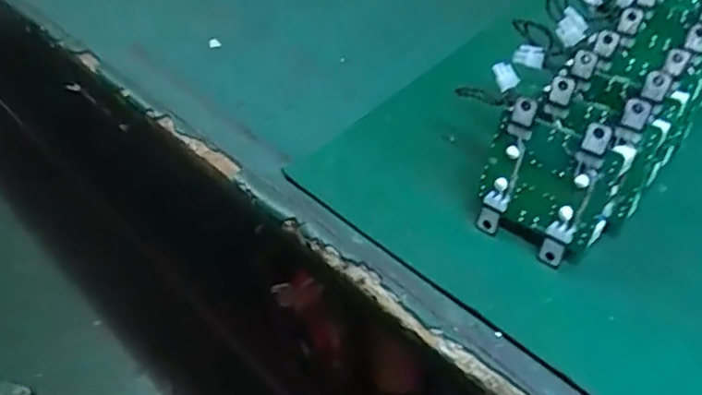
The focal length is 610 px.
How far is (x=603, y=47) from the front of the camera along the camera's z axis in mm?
441

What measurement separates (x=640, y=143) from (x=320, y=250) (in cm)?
22.8

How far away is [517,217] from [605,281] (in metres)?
0.069

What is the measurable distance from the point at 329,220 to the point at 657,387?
0.769 feet

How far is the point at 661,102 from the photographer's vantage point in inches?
15.56

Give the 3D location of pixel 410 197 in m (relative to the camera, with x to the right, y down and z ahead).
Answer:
(0.046, 0.000, 0.465)

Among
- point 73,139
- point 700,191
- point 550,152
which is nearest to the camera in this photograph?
point 550,152

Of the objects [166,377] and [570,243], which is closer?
[570,243]

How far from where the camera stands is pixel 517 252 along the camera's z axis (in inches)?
16.37

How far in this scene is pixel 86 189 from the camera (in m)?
1.762

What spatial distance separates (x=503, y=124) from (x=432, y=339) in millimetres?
149

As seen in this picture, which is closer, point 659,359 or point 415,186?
point 659,359

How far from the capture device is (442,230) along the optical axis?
1.448 ft

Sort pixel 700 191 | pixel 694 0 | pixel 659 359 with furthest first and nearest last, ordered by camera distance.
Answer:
pixel 694 0 → pixel 700 191 → pixel 659 359

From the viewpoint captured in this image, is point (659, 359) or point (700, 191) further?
point (700, 191)

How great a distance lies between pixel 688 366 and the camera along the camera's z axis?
34.9cm

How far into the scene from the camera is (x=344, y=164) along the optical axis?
48.2 cm

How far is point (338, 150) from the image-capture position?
19.37 inches

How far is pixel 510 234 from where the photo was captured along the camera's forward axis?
16.66 inches

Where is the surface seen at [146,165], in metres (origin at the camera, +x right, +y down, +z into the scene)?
(-0.579, -0.090, 1.714)

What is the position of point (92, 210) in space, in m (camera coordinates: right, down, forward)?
(-0.753, 0.039, 1.767)

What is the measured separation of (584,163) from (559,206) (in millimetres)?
35

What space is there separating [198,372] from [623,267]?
0.922 metres
